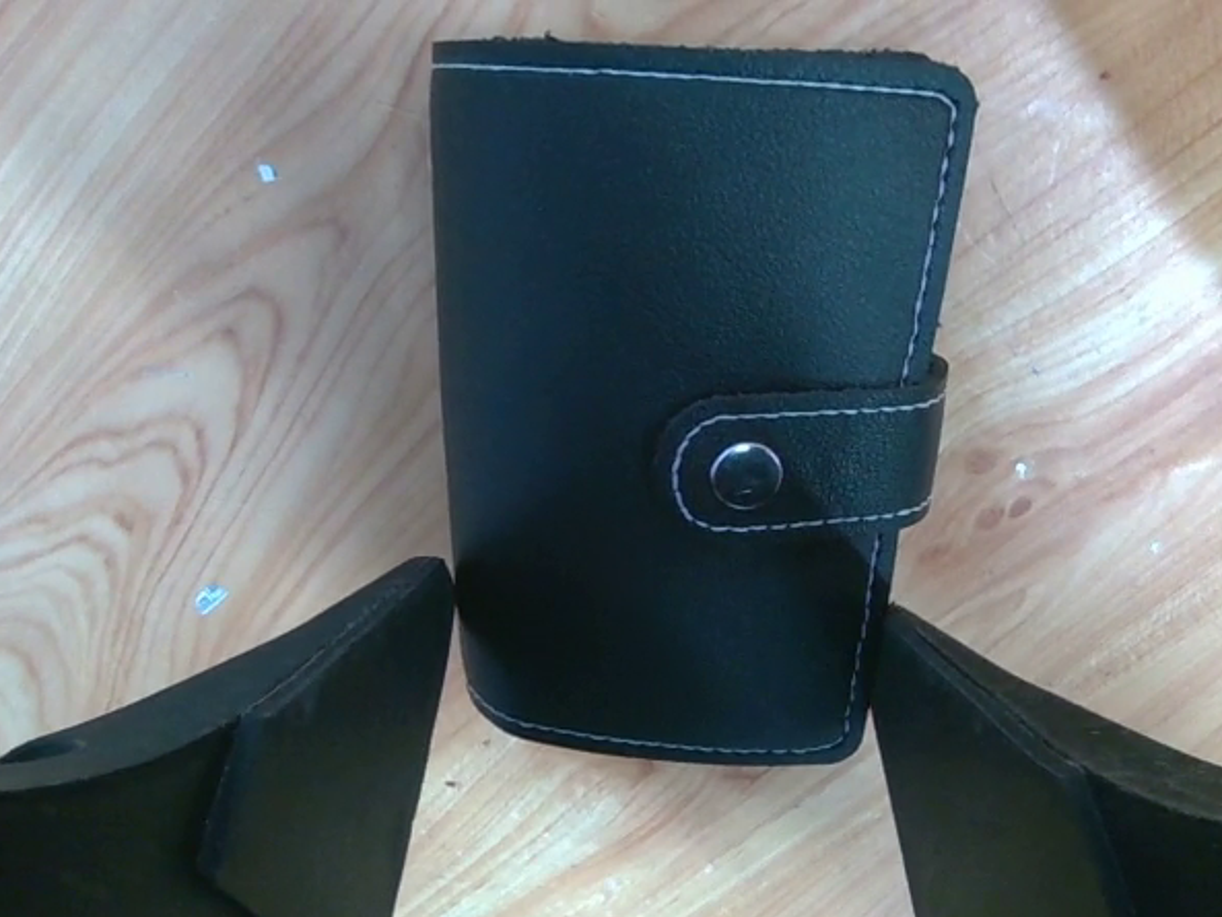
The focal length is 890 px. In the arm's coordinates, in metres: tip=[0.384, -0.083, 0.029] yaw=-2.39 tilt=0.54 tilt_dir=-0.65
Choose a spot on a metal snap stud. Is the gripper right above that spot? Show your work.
Metal snap stud: pixel (749, 464)
Where the gripper would land: (648, 614)
Gap right in the image ≈ 0.015 m
Gap up in the image ≈ 0.032 m
Image right, in the arm's axes = (cos(yaw), sin(yaw)) = (cos(-2.39), sin(-2.39)) = (-0.731, -0.683)
Image up, in the arm's axes = (-sin(yaw), cos(yaw)) = (0.683, -0.731)
Move = gap right × image right + gap up × image up = 0.015 × (-0.731, -0.683) + 0.032 × (0.683, -0.731) = (0.011, -0.034) m
Target = tip + move = (0.384, -0.083) + (0.011, -0.034) = (0.395, -0.117) m
Distance to move = √(0.011² + (-0.034)²) = 0.036 m
Lined up (within 0.02 m)? 0.036 ≥ 0.02, so no
